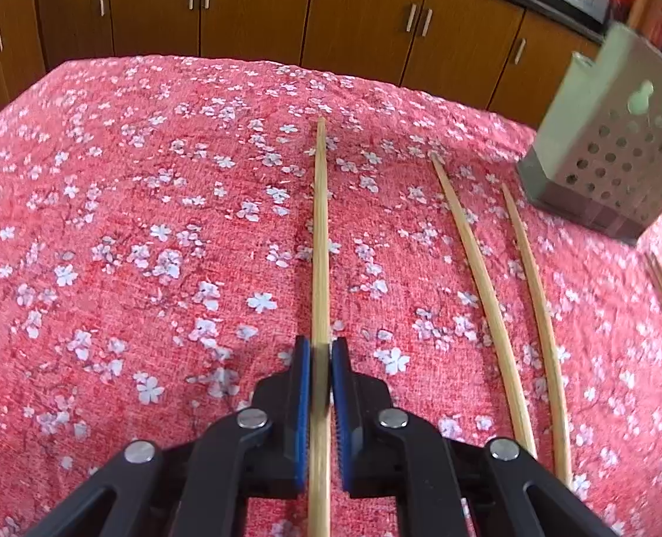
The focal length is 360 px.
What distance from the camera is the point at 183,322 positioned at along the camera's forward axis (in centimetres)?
13.1

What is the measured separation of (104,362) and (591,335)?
9.37 inches

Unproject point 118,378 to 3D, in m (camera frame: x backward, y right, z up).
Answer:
(-0.111, -0.077, -0.040)

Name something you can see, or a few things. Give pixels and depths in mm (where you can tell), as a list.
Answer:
- grey perforated utensil holder (626, 155)
- bamboo chopstick (320, 231): 169 mm

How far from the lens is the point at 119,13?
932 mm

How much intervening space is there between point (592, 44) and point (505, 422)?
1619 mm

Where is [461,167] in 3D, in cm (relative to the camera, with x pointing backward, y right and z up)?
(-23.6, 9.2, 7.1)

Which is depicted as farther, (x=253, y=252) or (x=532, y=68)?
(x=532, y=68)

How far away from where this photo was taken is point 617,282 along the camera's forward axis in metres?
0.20

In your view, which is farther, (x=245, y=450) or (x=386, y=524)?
(x=386, y=524)

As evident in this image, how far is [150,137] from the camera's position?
0.20 meters

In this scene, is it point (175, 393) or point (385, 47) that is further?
point (385, 47)

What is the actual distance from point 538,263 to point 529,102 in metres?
1.44

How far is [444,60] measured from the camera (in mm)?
1140

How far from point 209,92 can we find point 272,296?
18.8cm

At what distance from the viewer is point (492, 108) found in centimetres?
128.6

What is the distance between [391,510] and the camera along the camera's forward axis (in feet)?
0.33

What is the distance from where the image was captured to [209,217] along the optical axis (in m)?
0.17
